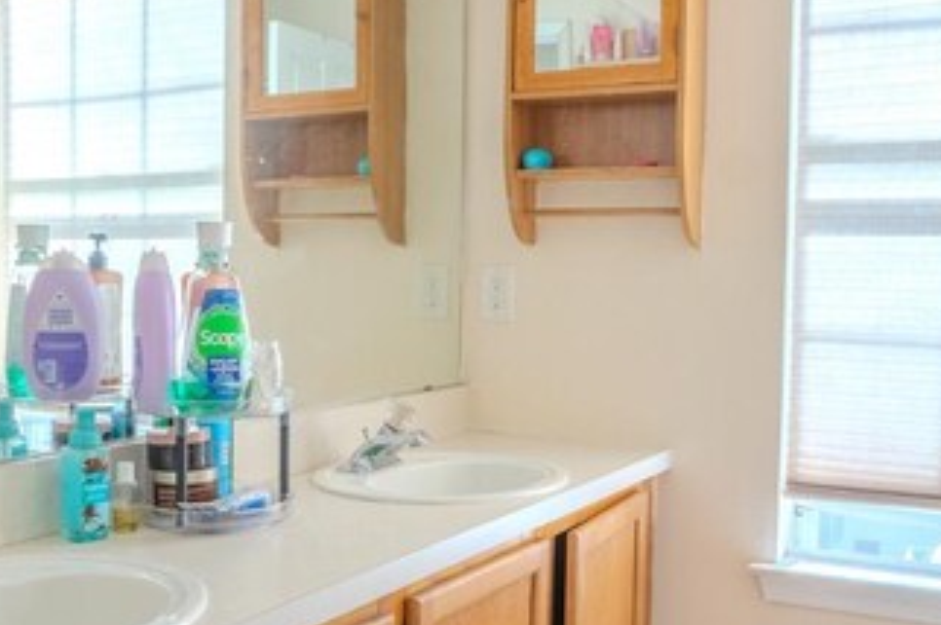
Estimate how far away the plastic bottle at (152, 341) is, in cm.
180.3
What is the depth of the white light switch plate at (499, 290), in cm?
261.7
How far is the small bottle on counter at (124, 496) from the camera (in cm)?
157.7
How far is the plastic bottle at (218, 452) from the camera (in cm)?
164.5
